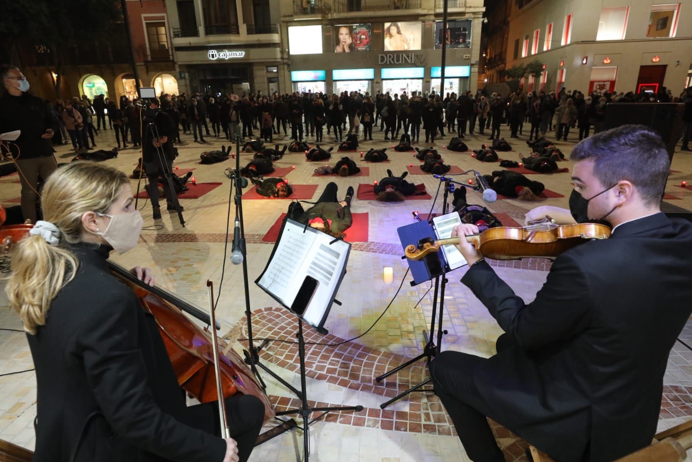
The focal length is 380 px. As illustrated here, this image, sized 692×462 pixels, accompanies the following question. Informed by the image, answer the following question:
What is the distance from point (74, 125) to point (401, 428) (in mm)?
15755

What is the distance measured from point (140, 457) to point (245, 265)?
1467mm

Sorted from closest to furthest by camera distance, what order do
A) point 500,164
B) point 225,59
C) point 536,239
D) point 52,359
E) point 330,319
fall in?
point 52,359, point 536,239, point 330,319, point 500,164, point 225,59

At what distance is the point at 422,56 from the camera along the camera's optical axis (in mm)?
26531

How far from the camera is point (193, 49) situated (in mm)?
27250

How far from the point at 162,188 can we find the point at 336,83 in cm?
2149

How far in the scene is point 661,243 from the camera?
150 cm

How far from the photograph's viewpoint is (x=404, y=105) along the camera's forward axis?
15.7 meters

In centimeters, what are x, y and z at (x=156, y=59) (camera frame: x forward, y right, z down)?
(3000, -1481, -1337)

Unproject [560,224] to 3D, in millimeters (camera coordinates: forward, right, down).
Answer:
(2695, 1503, -47)

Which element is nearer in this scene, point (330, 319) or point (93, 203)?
point (93, 203)

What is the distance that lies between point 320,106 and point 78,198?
15157 mm

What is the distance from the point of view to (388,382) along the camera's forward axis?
322cm

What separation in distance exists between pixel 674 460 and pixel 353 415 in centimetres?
202

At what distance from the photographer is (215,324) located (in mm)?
2041

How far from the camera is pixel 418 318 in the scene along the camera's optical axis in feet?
13.5

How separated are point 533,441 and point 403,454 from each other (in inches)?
40.6

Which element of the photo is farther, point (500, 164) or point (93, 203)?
point (500, 164)

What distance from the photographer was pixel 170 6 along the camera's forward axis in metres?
26.5

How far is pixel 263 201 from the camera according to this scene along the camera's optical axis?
8.38 metres

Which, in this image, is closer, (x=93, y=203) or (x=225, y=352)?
(x=93, y=203)

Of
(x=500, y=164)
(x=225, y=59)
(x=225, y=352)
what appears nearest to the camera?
(x=225, y=352)

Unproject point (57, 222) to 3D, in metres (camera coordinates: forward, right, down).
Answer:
(1.50, -1.13, -0.03)
